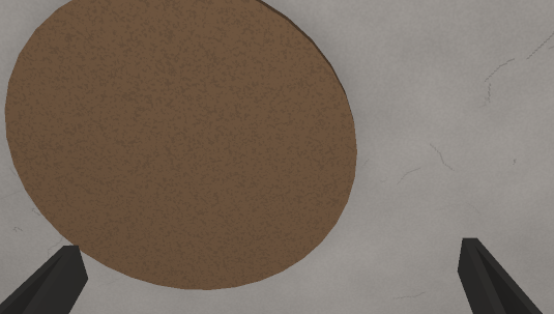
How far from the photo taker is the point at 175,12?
5.23 inches

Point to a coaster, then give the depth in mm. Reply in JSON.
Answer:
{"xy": [181, 132], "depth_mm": 148}

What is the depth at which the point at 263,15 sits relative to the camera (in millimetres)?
131

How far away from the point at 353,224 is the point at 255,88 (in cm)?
5.7

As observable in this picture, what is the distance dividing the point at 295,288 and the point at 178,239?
45 mm

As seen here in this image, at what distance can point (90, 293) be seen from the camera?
0.184m

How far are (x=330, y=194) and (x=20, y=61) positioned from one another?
0.094 metres

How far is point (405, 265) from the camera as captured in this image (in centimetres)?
17.0

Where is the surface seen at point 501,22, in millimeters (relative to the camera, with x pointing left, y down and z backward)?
(-61, -36, -131)

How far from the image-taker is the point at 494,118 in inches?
5.65

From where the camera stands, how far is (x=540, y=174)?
15.1cm

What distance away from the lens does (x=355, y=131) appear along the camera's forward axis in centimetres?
14.9

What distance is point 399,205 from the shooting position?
0.159 m

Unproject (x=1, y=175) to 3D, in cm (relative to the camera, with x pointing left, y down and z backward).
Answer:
(8.4, 0.6, -16.4)
